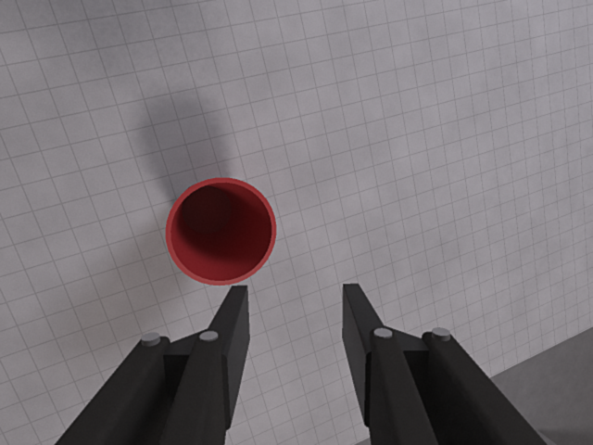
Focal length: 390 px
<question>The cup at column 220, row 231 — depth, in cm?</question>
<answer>The cup at column 220, row 231 sits about 33.2cm away.</answer>
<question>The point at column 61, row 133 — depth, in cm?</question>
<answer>The point at column 61, row 133 sits about 29.2cm away.</answer>
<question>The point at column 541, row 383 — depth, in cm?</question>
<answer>The point at column 541, row 383 sits about 162.3cm away.</answer>
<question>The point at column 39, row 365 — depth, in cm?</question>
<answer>The point at column 39, row 365 sits about 31.5cm away.</answer>
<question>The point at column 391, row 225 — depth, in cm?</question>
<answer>The point at column 391, row 225 sits about 39.4cm away.</answer>
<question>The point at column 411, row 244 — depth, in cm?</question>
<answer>The point at column 411, row 244 sits about 40.6cm away.</answer>
